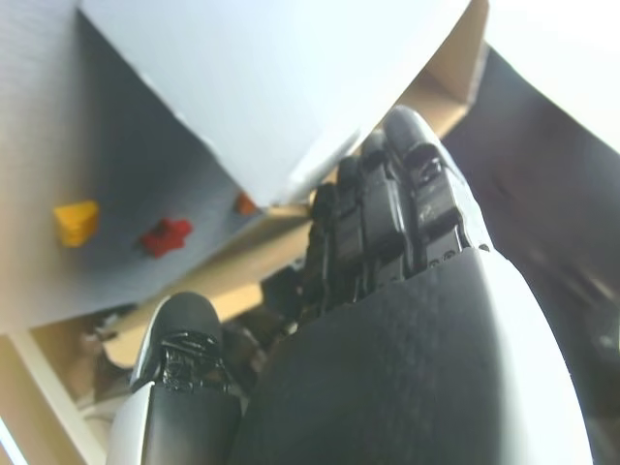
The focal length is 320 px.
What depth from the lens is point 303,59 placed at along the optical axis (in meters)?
0.129

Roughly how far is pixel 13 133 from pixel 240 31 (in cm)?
18.1

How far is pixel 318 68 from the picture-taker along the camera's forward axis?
127mm

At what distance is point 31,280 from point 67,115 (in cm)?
19.3

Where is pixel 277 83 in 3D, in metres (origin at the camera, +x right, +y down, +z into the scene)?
(-0.023, -0.068, 0.133)

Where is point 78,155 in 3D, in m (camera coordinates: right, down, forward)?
(-0.199, -0.072, 0.248)

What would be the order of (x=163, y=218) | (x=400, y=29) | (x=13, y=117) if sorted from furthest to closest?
(x=163, y=218)
(x=13, y=117)
(x=400, y=29)

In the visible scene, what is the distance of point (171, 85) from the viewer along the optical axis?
15.2 cm

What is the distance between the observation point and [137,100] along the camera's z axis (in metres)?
0.247

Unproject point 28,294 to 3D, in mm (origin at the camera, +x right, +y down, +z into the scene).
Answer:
(-314, 49, 324)

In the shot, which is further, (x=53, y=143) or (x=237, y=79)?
(x=53, y=143)

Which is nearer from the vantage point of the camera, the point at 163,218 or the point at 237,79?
the point at 237,79

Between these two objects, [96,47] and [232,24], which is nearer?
[232,24]

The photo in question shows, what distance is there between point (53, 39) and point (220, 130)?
0.449 ft

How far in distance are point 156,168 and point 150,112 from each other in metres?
0.066

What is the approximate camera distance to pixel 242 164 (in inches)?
5.52

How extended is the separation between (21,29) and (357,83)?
193 millimetres

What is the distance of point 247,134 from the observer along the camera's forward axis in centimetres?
13.8

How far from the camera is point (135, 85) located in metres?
0.237

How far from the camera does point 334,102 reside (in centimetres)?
12.6

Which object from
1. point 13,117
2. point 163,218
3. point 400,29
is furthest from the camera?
point 163,218

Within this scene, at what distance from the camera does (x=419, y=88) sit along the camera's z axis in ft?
0.970
